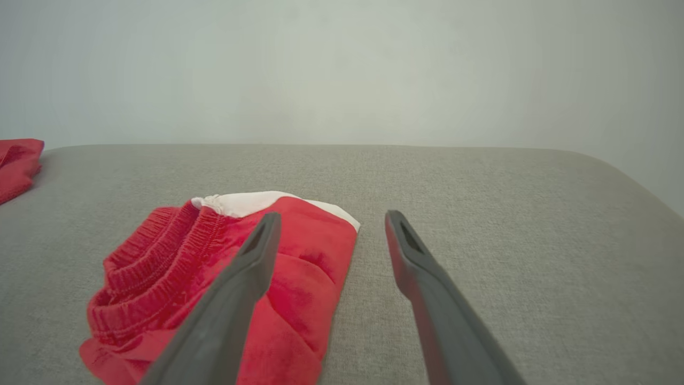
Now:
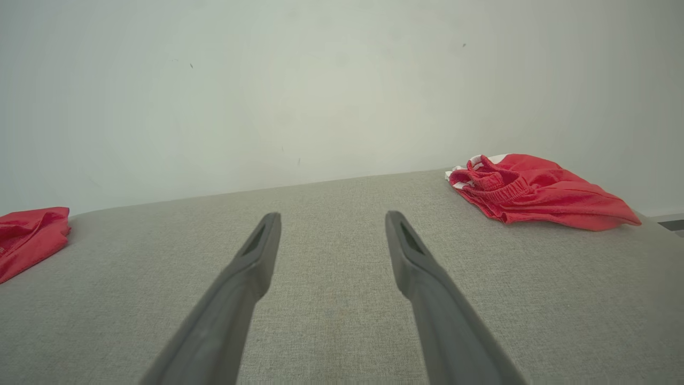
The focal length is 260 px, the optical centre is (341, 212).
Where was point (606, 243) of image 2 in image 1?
[681, 291]
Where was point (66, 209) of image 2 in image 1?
[40, 143]
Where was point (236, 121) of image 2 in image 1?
[239, 56]
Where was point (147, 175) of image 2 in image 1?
[136, 110]
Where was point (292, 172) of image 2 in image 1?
[300, 127]
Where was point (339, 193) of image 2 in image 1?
[351, 165]
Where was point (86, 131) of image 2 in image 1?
[68, 50]
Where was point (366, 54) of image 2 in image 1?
out of view
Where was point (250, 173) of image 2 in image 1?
[251, 122]
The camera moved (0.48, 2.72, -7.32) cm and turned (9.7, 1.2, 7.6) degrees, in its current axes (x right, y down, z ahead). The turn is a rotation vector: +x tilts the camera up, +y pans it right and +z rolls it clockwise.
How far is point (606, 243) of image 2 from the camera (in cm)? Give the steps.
In image 1: (681, 291)
Lens distortion: too large to triangulate
Depth ≈ 25.8 cm
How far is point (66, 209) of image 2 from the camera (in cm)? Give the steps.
In image 1: (40, 143)
Lens distortion: too large to triangulate
Depth ≈ 49.8 cm
